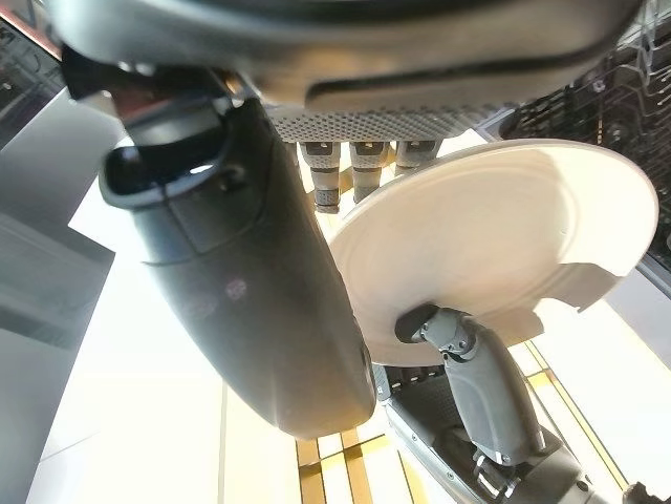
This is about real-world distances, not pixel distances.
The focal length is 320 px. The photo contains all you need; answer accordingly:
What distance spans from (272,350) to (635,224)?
0.21 m

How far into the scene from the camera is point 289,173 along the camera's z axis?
0.203 feet

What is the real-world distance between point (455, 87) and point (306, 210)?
0.114 feet

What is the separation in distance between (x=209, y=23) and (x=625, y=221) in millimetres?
226

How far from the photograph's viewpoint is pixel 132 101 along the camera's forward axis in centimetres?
4.9

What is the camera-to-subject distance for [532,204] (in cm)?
17.4

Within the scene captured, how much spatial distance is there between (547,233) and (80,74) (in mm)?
226

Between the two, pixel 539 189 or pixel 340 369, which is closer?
pixel 340 369

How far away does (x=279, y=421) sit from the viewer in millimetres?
94

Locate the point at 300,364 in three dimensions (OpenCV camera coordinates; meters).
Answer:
(-0.009, 0.025, 0.078)

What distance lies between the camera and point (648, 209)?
16.8 cm

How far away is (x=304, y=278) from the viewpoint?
66 mm

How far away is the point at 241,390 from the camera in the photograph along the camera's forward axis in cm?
8.1

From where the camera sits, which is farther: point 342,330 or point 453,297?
point 453,297

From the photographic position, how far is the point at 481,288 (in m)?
0.23

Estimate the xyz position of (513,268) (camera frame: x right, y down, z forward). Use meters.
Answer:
(0.123, 0.004, 0.221)

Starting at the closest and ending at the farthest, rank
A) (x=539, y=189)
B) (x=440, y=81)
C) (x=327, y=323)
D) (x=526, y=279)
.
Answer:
(x=440, y=81) → (x=327, y=323) → (x=539, y=189) → (x=526, y=279)

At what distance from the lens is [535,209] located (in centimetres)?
17.8

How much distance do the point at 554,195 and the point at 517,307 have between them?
4.33 inches

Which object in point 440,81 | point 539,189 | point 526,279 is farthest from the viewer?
point 526,279

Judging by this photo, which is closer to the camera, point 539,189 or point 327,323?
point 327,323

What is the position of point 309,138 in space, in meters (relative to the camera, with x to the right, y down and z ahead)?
(-0.007, -0.033, 0.085)

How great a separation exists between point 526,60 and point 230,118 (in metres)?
0.05
